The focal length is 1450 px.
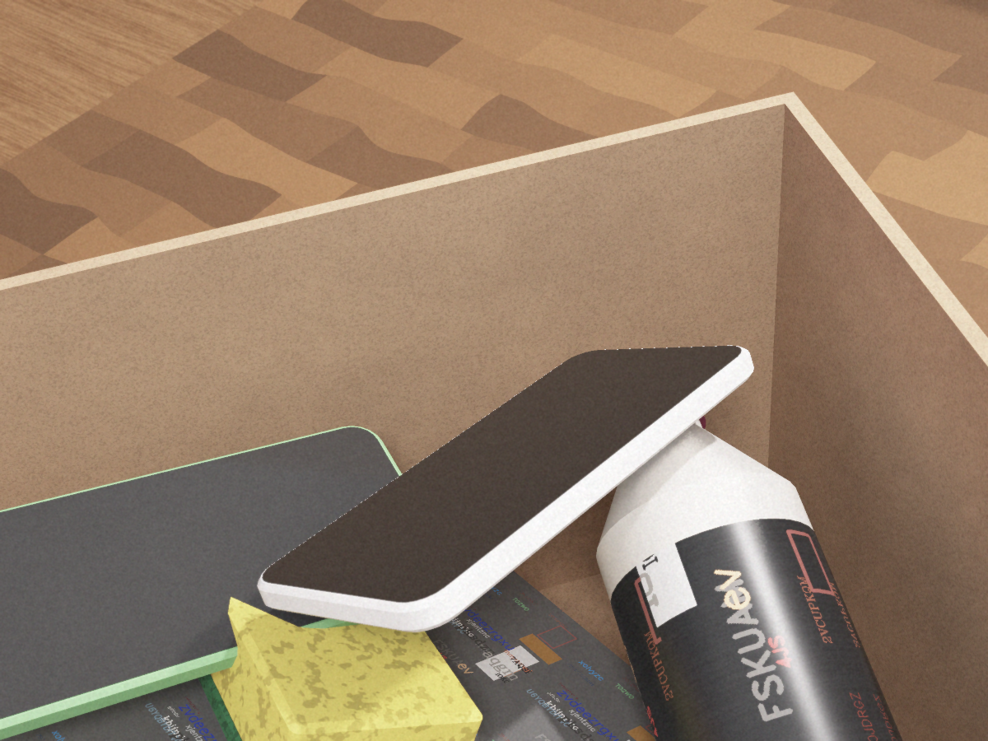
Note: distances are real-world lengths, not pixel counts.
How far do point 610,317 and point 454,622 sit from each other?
122 millimetres

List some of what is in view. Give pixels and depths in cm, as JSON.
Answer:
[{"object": "phone", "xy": [501, 488], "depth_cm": 39.9}]

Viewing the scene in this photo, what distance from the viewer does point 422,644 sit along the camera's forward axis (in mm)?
431

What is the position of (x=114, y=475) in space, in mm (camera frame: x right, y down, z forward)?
(-134, 37, 511)

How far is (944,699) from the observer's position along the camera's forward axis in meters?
0.472

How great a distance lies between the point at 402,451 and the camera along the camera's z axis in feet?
1.771

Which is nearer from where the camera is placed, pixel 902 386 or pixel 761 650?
pixel 761 650

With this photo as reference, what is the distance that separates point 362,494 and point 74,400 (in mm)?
105

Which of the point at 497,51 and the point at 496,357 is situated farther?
the point at 497,51

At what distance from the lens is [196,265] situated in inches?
18.15

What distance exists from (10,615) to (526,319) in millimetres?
201

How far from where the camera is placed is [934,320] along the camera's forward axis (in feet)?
1.338

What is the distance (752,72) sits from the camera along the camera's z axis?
0.891m

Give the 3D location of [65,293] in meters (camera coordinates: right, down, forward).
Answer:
(-0.134, -0.024, 0.455)

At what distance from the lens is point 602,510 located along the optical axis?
59.2 centimetres

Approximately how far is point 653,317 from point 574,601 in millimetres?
144

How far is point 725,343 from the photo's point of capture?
54.7cm

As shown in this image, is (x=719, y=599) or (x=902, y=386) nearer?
(x=719, y=599)
